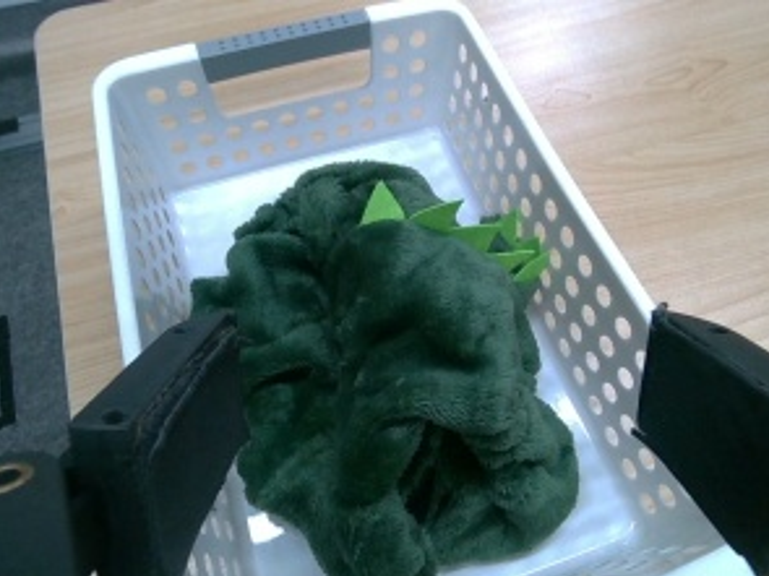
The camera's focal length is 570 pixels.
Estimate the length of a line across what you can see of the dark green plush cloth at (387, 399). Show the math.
Physical span ~ 16.7 cm
Endpoints: (315, 170), (441, 567)
Span in the image = sqrt((441 - 315)**2 + (567 - 170)**2) = 417 px
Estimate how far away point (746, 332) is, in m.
0.27
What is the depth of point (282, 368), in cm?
22.2
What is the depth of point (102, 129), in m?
0.23
